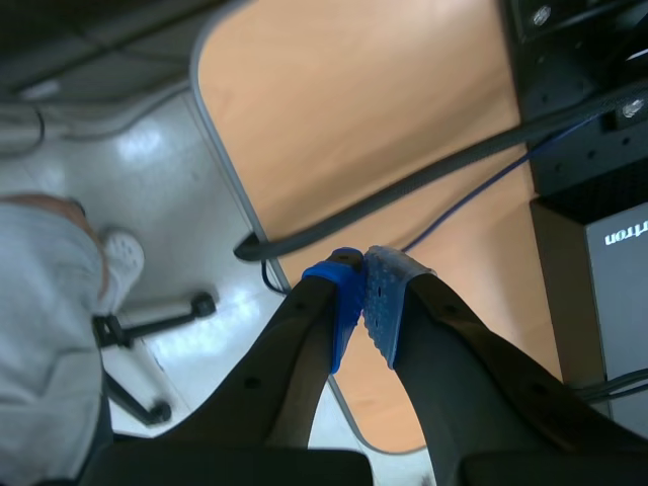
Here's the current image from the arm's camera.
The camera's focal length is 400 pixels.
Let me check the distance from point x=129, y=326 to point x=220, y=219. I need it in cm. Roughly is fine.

44 centimeters

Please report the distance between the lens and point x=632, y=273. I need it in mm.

303 millimeters

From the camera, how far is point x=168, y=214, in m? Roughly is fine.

1.05 meters

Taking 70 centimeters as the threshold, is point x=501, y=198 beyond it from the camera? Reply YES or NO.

NO

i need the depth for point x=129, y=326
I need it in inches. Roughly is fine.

46 inches

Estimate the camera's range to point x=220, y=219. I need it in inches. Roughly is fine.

42 inches

